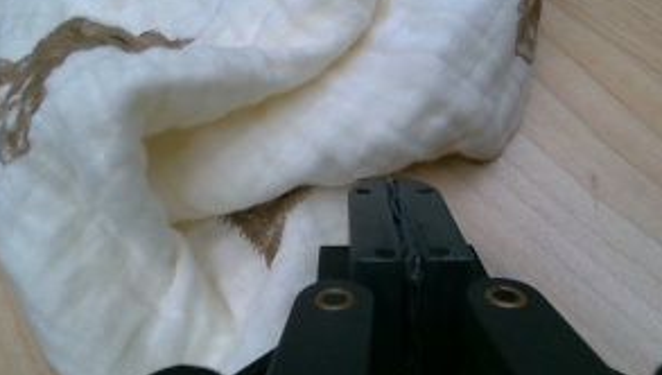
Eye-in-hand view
> Give me the depth of pixel (367, 23).
approximately 12.7 centimeters
> Give me the depth of pixel (62, 222).
approximately 9.8 centimeters
> Give me the depth of pixel (14, 344).
approximately 12.8 centimeters
> Give me the depth of pixel (475, 335).
approximately 6.5 centimeters
> Give me the depth of pixel (563, 285).
approximately 11.4 centimeters
> Give me the depth of pixel (382, 199).
approximately 9.2 centimeters
